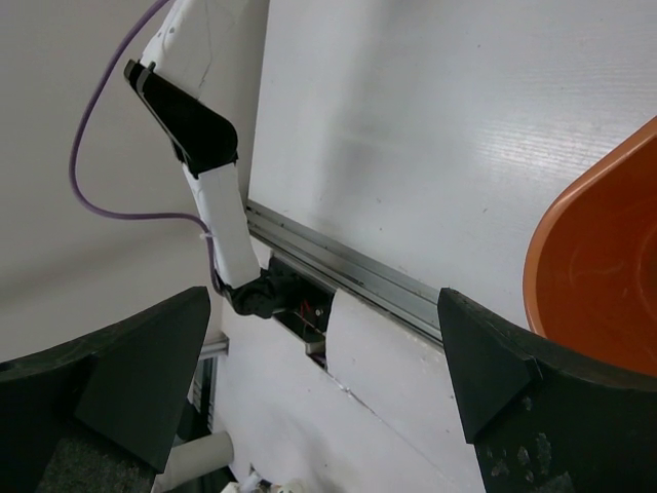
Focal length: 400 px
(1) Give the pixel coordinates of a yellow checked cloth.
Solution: yellow checked cloth not found
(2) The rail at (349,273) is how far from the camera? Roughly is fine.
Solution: 628 mm
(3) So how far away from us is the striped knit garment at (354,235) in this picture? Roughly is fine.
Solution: no striped knit garment visible
